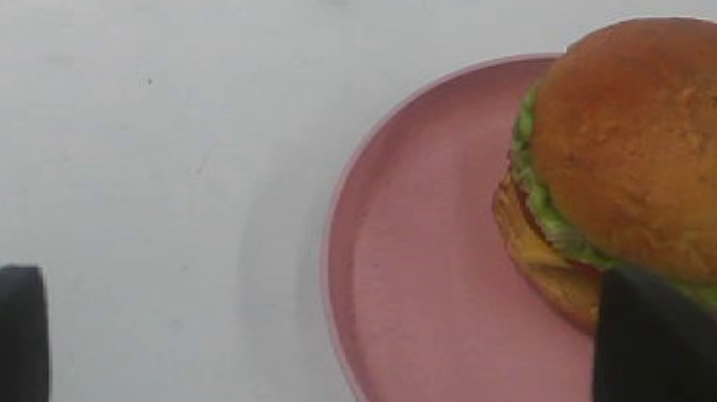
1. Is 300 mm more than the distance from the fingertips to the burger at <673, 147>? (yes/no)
yes
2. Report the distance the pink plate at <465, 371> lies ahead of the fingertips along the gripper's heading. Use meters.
The pink plate at <465, 371>: 0.204 m.
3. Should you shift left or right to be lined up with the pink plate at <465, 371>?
Right!
